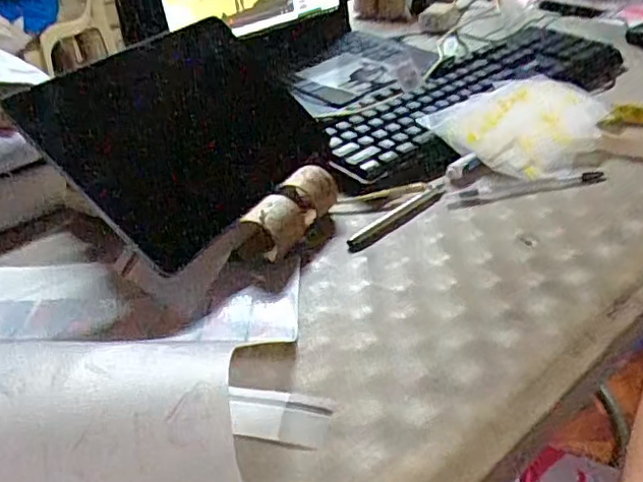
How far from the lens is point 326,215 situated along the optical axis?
1.860 ft

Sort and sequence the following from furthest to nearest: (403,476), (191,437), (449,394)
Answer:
1. (449,394)
2. (403,476)
3. (191,437)

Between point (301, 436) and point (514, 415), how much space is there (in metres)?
0.12

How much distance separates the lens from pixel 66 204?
1.883 ft

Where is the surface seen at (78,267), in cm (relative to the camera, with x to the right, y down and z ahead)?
(-19.7, 2.2, 51.8)

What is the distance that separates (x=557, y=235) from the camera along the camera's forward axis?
521 mm

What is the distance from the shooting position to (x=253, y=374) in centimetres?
41.0

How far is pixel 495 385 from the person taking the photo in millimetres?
383

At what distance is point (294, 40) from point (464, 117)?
0.32 m

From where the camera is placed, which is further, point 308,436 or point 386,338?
point 386,338

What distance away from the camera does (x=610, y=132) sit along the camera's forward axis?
0.65 m

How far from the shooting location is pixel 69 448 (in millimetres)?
289

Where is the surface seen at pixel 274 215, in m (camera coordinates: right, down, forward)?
(-0.037, -0.020, 0.495)

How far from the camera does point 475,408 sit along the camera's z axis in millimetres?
368

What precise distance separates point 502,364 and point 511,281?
0.09 m

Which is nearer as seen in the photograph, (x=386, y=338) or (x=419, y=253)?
(x=386, y=338)

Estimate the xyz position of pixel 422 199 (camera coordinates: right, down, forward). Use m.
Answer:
(0.093, -0.038, 0.584)

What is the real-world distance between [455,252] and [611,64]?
447 mm

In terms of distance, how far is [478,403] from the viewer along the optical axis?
1.218 feet

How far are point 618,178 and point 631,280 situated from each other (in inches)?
6.52

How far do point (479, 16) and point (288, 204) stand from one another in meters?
0.65

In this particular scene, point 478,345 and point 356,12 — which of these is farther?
point 356,12

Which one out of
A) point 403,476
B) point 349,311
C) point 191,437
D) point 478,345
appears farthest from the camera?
point 349,311
